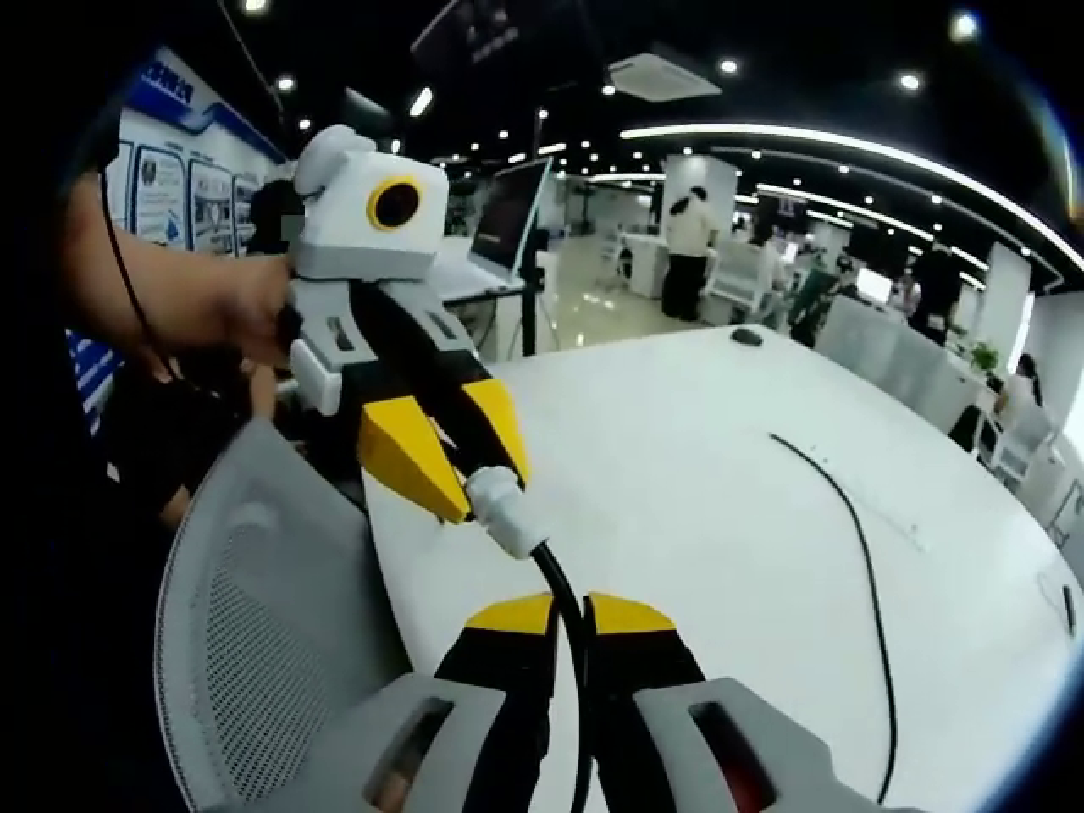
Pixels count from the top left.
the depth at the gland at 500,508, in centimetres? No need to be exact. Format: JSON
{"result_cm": 11}
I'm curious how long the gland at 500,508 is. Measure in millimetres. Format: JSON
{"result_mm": 32}
